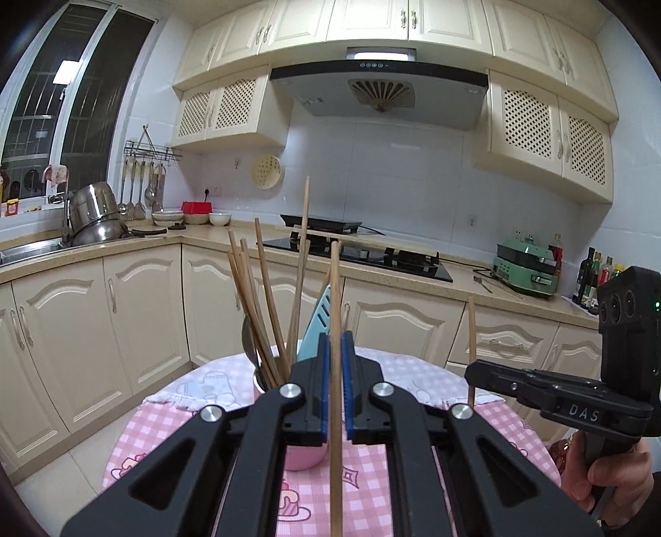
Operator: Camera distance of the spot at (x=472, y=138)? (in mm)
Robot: 1041
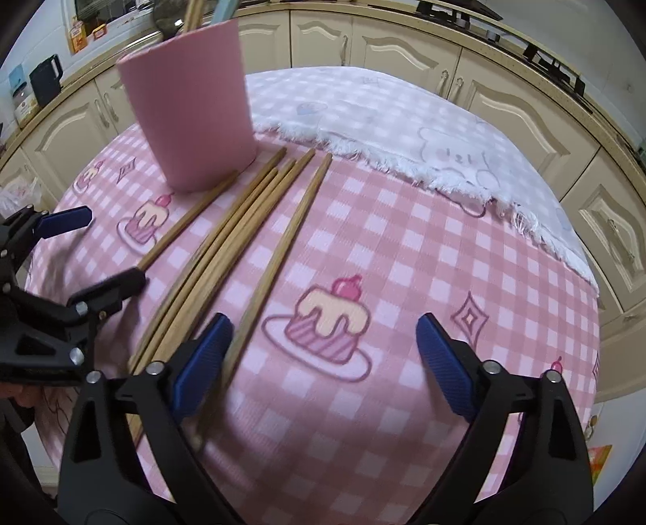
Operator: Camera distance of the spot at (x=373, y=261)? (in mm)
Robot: 136
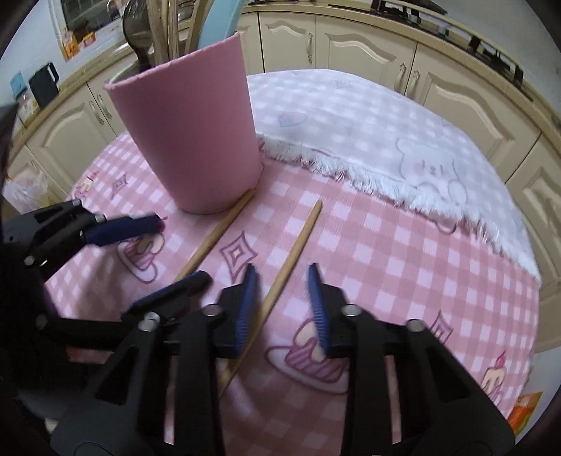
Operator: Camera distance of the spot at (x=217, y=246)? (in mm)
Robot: 141
